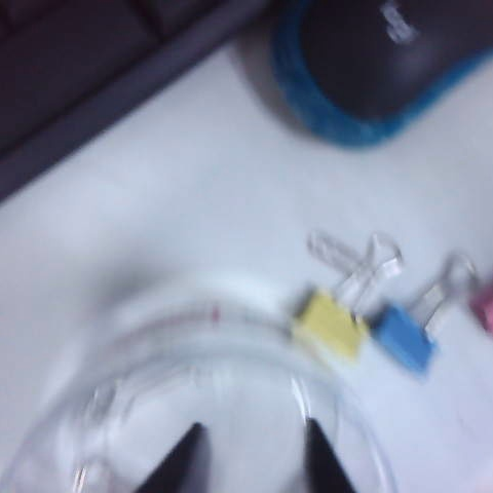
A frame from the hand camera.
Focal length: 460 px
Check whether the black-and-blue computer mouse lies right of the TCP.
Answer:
yep
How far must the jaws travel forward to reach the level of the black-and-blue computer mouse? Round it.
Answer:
8 cm
